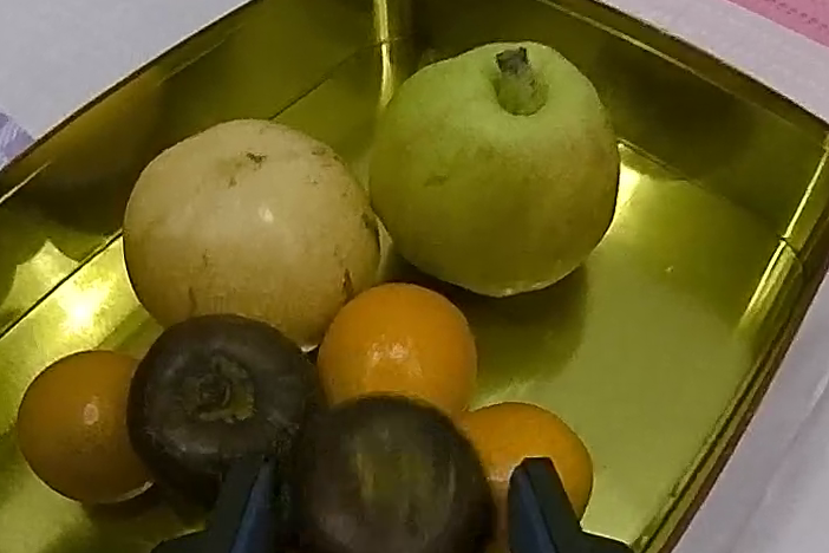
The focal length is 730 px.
- Tell me the distance from the viewpoint to the dark purple fruit at (390, 489).
A: 5.4 centimetres
B: 10.8 centimetres
- B
- Give the depth of the gold metal tray relative to the camera.
A: 19.0 centimetres
B: 11.1 centimetres
- A
- Give your best guess for how wide the green pear is.
A: 1.2 centimetres
B: 2.7 centimetres
C: 5.9 centimetres
D: 12.8 centimetres
- C
- Along the viewing direction, how far away is the green pear?
A: 4.3 centimetres
B: 8.2 centimetres
C: 15.4 centimetres
D: 2.3 centimetres
- C
- What's the range from the camera to the pale round fruit at (250, 229)?
A: 15.8 centimetres
B: 9.5 centimetres
C: 26.2 centimetres
D: 5.7 centimetres
- A
